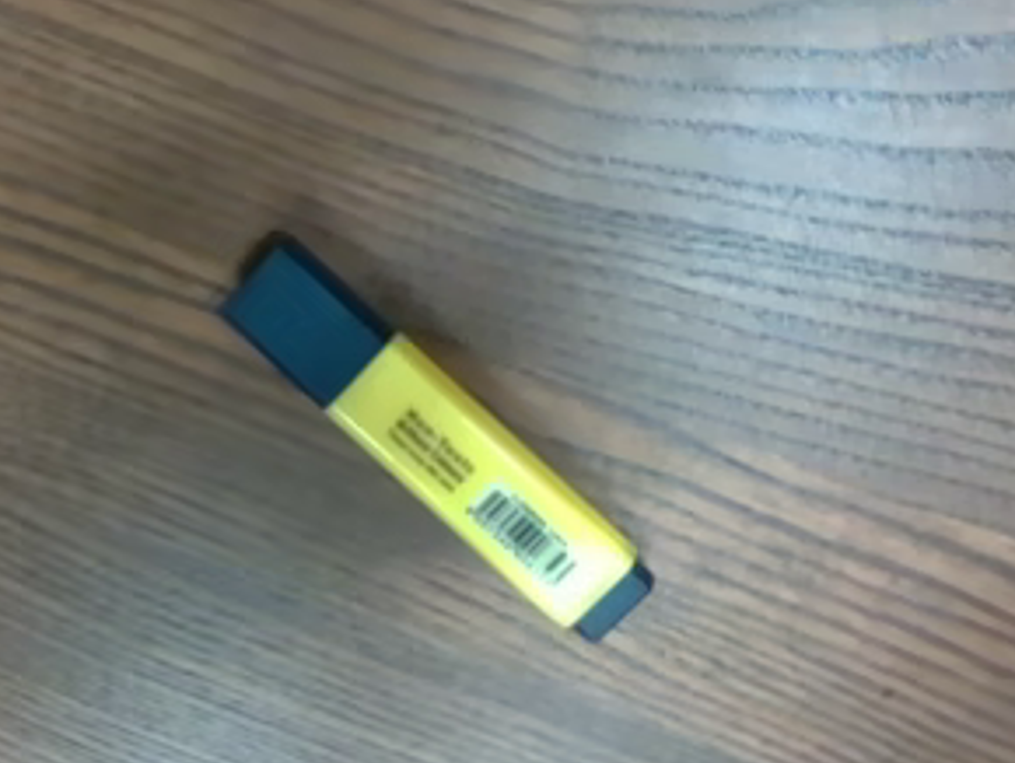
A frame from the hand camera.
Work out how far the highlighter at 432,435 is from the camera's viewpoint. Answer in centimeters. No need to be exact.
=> Approximately 25 centimeters.
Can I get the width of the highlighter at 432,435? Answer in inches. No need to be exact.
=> That'd be about 1 inch.
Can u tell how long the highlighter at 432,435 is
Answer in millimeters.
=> It's about 116 millimeters long.
